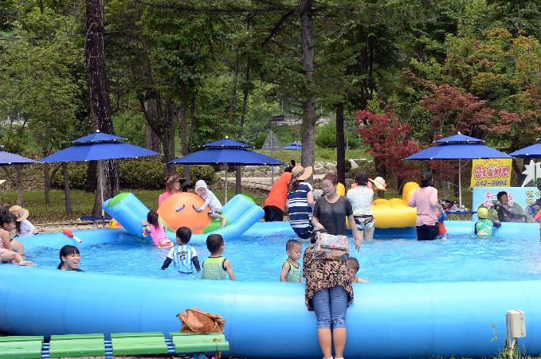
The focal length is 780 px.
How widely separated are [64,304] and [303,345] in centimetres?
252

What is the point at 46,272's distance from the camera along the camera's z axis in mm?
8500

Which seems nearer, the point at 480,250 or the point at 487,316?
the point at 487,316

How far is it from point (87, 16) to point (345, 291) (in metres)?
15.8

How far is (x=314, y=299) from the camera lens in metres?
7.37

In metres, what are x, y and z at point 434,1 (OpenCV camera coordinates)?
(4.29, -4.67, 20.31)

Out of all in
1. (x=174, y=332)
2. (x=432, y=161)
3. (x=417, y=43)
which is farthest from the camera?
(x=417, y=43)

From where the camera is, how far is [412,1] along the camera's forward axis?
816 inches

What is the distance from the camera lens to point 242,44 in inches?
971

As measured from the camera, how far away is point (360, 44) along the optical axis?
75.4ft

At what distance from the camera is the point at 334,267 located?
7.31 m

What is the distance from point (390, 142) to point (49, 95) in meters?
9.87

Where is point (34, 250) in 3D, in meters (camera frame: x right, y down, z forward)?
(-4.03, 1.21, 13.42)

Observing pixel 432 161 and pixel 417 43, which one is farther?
pixel 417 43

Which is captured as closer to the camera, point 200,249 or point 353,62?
point 200,249

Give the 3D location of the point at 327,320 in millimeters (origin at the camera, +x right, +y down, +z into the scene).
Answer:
(531, 1323, 7319)

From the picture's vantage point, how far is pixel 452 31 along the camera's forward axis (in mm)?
27048

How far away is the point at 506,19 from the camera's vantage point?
2687cm

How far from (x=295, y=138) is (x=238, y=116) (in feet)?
50.5

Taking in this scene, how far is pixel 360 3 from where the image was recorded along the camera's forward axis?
20.8m

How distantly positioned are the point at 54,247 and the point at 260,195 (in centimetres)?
1620

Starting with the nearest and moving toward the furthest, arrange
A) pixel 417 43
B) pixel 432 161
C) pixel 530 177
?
1. pixel 530 177
2. pixel 432 161
3. pixel 417 43

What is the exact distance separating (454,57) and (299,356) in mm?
17891
